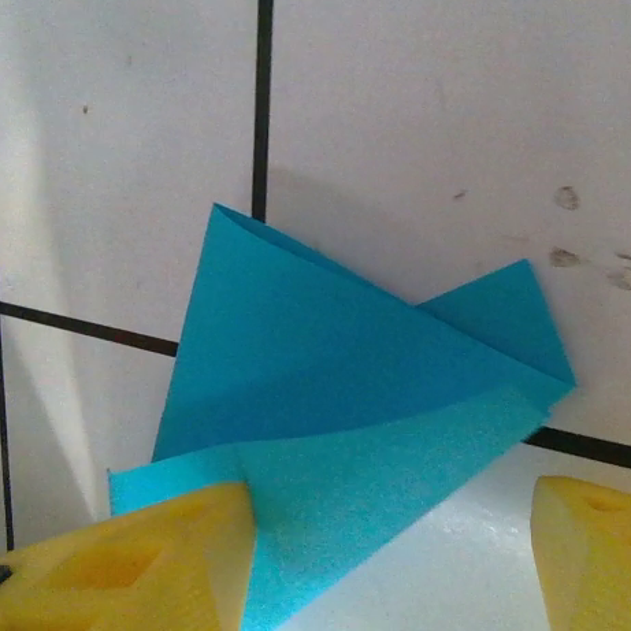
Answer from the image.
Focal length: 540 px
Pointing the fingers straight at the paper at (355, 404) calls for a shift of 6 mm to the left and 12 mm up.
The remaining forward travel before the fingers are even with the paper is 13 mm.
